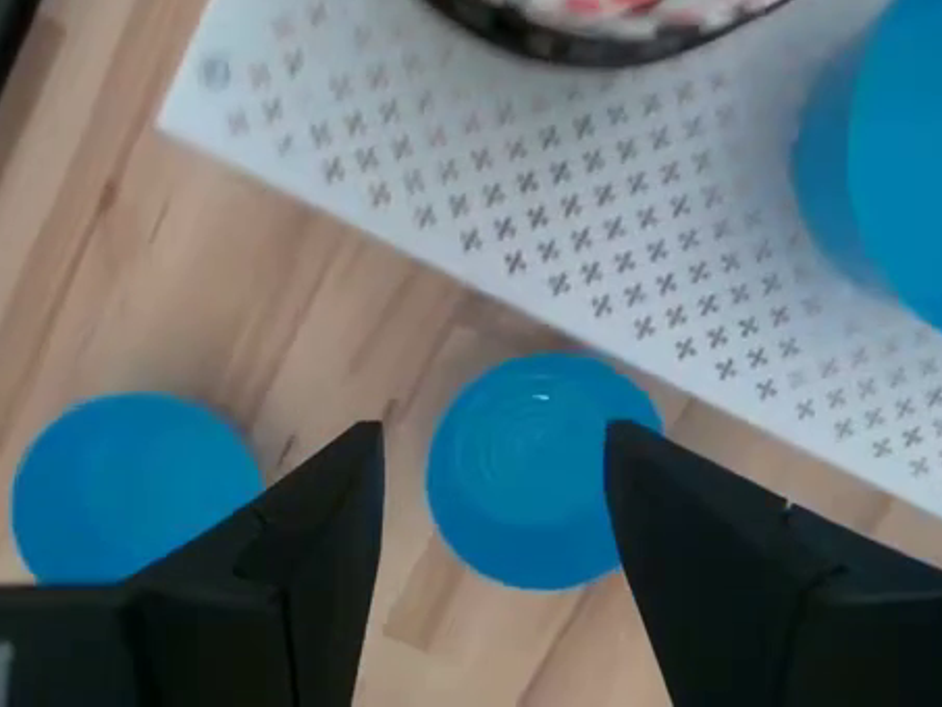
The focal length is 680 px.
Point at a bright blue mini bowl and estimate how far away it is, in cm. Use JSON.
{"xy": [138, 468], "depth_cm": 35.1}
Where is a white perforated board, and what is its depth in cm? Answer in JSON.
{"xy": [583, 186], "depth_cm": 21.7}
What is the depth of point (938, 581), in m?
0.060
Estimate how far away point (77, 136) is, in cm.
33.2
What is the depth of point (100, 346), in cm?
34.6
